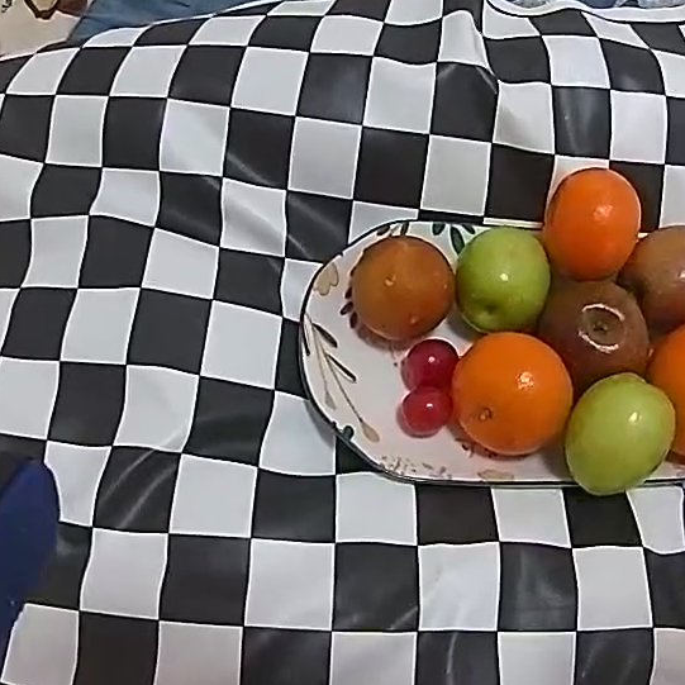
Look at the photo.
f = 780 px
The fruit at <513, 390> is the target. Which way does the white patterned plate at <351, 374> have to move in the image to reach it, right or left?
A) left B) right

B) right

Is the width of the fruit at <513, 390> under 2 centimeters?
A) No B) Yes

A) No

